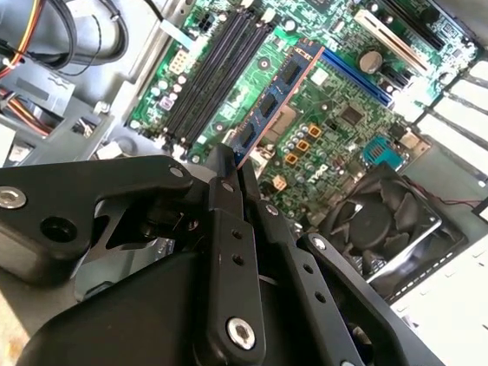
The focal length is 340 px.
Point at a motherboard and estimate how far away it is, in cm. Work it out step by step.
Pixel: (393, 50)
Opposite edges: (191, 10), (416, 136)
Span in pixels = √((416 − 191)² + (136 − 10)²) = 258 px
Actual span ≈ 24.1 cm
Depth = focal length × actual span ÷ span in pixels = 340 × 24.1 ÷ 258 = 31.8 cm
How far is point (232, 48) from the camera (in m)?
0.304
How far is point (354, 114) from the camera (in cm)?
34.0
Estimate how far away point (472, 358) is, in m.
0.585
